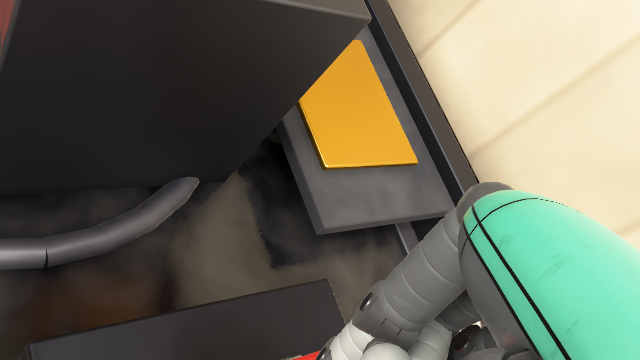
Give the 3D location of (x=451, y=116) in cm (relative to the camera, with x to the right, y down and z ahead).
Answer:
(13.8, -6.7, 60.3)

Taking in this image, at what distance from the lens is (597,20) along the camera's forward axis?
48.5 centimetres

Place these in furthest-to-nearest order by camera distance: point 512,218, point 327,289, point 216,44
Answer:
point 327,289, point 216,44, point 512,218

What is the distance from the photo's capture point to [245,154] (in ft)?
1.16

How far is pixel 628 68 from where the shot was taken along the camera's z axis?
1.536ft

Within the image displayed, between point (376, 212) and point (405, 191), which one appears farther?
point (405, 191)

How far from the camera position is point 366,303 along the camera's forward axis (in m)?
0.16

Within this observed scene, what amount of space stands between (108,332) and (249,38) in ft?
0.44

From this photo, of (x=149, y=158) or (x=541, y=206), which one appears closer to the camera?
(x=541, y=206)

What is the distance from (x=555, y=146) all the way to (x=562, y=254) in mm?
451

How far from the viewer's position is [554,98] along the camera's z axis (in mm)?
517

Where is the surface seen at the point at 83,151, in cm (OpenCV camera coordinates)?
(-11.7, -1.4, 28.4)

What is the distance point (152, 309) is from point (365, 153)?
0.595 feet

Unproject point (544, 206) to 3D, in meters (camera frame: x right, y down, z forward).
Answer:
(0.047, 0.006, 0.121)

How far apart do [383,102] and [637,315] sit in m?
0.38

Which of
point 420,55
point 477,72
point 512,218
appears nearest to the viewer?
point 512,218

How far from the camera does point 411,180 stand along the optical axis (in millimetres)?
433

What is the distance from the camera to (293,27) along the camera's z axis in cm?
25.4

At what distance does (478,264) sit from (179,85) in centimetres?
18.5

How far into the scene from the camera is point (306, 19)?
0.829ft

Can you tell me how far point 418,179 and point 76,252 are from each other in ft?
0.82

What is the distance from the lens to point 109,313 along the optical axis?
0.964 feet
